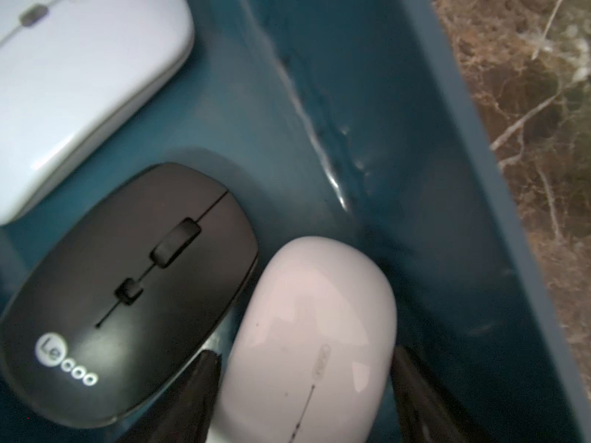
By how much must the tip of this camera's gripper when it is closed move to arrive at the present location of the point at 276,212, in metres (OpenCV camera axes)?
(-0.011, -0.055, 0.017)

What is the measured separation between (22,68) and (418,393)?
15.4 cm

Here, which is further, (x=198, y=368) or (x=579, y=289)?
(x=579, y=289)

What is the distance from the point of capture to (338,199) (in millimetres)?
114

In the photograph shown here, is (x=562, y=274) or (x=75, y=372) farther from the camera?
(x=562, y=274)

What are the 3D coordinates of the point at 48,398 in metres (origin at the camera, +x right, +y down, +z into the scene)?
(-0.076, 0.051, 0.079)

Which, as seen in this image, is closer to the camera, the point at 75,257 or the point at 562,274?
the point at 75,257

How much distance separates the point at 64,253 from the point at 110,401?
4.7 centimetres

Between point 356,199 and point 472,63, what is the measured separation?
3.31 inches

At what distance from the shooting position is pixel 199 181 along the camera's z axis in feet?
0.297

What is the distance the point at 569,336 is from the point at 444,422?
130 millimetres

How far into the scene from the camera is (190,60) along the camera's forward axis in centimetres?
10.5

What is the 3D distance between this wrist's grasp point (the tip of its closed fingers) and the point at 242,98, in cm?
10.5

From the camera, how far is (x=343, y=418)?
0.072m

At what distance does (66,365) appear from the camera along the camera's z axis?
80 millimetres

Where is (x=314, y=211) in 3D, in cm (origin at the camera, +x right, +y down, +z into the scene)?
(0.9, -0.4, 11.4)

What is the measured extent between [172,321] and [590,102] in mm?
213

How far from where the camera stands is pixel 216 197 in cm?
9.1

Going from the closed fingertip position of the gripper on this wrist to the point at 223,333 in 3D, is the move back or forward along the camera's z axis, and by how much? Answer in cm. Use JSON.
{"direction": "forward", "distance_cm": 1.8}

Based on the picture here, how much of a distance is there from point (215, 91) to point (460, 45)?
115 mm

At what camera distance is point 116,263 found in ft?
0.271

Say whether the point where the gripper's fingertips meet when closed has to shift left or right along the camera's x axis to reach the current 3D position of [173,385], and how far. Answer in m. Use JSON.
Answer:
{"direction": "left", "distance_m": 0.039}

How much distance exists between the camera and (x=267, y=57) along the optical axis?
0.355ft

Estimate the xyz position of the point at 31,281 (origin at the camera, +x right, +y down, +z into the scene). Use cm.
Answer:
(-8.2, 1.7, 7.9)

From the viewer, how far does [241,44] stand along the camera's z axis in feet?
0.350
